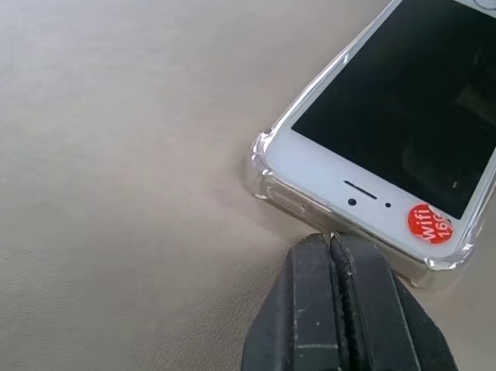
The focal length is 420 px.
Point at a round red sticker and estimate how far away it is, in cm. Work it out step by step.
Pixel: (432, 224)
Edge pixels: (409, 211), (447, 240)
Apparent size = sqrt((447 - 409)^2 + (240 - 211)^2) = 48 px
Physical size ≈ 1.1 cm
Distance from the camera = focal length * physical size / apparent size = 420 * 1.1 / 48 = 9.6 cm
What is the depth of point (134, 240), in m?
0.099
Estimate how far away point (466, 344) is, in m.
0.095
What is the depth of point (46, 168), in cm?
10.5
